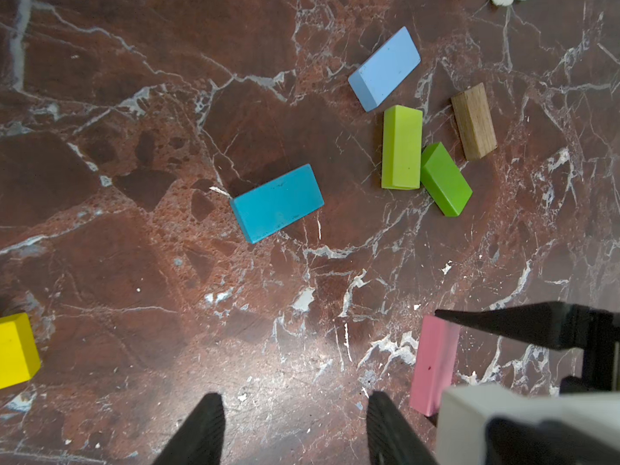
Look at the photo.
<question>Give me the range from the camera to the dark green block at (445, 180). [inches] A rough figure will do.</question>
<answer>10 in</answer>
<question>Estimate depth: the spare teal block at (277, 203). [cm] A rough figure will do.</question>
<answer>20 cm</answer>
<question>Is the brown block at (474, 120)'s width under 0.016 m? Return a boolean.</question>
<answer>false</answer>
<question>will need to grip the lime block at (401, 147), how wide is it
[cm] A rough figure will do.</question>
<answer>3 cm</answer>
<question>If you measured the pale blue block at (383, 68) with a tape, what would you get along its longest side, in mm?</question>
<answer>64 mm</answer>
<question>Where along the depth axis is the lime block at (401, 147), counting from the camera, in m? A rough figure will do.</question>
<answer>0.24 m</answer>
